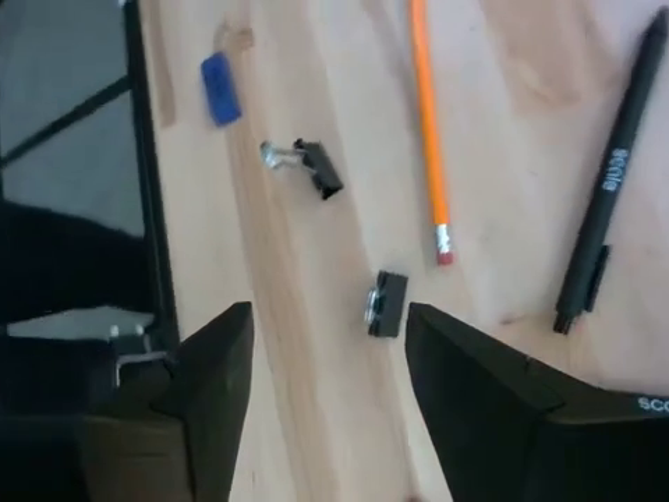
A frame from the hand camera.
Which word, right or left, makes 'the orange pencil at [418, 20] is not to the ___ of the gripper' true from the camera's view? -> left
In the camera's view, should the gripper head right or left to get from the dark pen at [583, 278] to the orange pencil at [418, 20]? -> left
